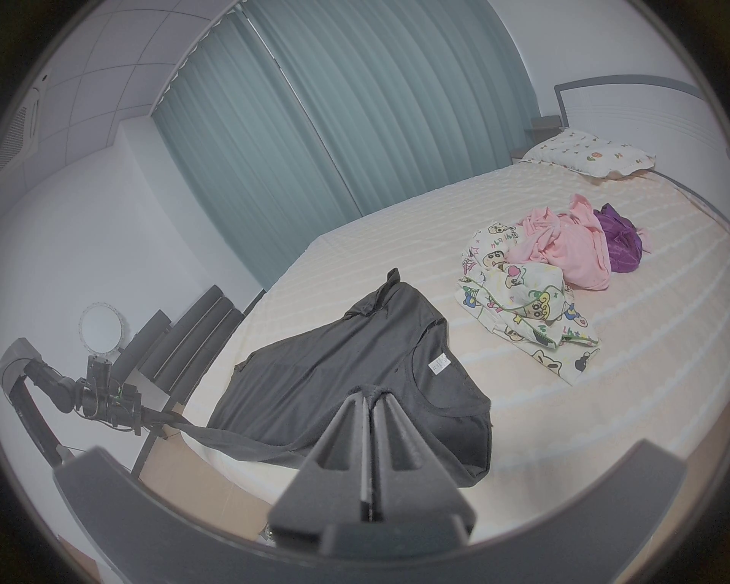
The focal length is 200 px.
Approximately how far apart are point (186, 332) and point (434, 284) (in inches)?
86.48

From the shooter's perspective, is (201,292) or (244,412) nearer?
(244,412)

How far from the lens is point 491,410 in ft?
0.655

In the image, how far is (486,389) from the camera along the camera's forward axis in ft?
0.736

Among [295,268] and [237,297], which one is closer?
[295,268]

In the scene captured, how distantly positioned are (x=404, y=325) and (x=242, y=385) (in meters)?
0.452

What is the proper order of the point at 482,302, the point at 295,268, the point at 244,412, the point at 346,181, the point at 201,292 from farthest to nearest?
the point at 201,292 > the point at 346,181 > the point at 295,268 > the point at 244,412 > the point at 482,302

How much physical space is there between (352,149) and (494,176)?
3.413 feet

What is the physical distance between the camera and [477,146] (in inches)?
44.98

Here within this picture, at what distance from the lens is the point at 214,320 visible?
69.96 inches

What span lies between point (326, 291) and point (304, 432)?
0.461 m

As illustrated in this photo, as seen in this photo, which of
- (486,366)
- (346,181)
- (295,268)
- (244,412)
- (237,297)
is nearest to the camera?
(486,366)

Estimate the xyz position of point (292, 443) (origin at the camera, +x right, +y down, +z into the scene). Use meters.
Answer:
(-0.112, 0.237, 0.251)

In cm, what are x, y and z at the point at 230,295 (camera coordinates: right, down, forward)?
(-161.5, 4.6, 210.0)

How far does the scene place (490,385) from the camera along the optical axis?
8.87 inches

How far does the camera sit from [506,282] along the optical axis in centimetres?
28.8

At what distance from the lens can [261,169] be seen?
1530mm

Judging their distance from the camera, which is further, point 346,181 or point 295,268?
point 346,181

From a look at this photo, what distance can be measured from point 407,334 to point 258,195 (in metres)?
2.057

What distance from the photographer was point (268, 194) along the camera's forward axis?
1.689 metres

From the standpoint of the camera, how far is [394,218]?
1001 mm

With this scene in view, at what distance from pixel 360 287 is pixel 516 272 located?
1.330 feet

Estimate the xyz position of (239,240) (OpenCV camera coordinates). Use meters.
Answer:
(-1.501, -0.620, 2.082)
